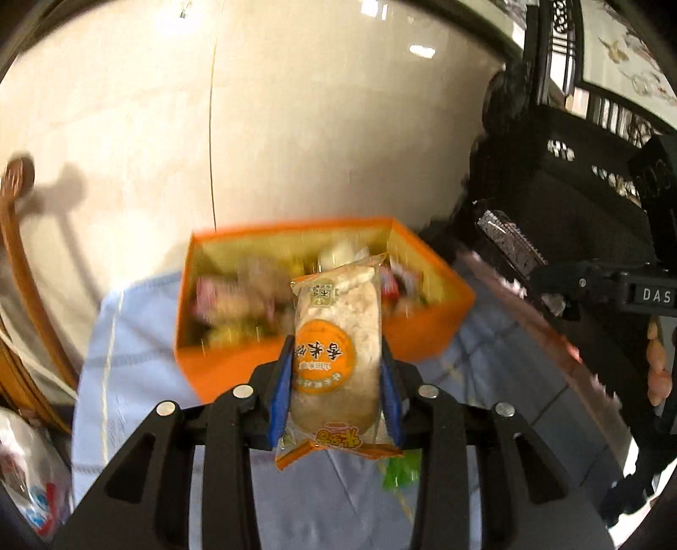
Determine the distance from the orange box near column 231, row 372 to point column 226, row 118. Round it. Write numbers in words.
thirty-three centimetres
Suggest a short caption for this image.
Gripper holding a wrapped snack
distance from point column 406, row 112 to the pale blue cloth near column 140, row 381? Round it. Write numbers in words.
fifty-nine centimetres
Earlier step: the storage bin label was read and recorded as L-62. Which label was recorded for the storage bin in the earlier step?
L-62
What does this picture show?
A black gripper holds a clear-wrapped snack with an orange round label in front of an open orange box of packaged items on a blue cloth, while part of another black device is visible at the right.
